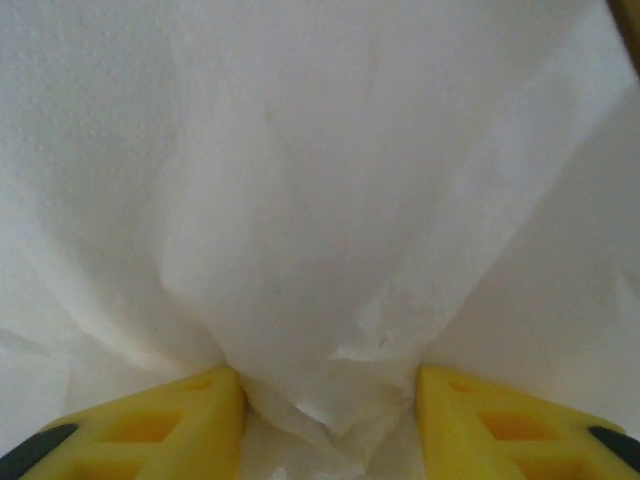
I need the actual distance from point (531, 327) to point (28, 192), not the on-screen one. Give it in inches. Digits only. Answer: 3.9
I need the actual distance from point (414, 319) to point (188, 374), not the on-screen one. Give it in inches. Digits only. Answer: 1.9
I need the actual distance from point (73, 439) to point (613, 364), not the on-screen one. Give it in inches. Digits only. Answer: 3.7
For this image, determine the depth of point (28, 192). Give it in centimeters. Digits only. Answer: 7.4
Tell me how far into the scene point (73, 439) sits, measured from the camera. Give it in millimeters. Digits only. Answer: 61
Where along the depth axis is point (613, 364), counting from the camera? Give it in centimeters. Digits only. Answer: 7.3
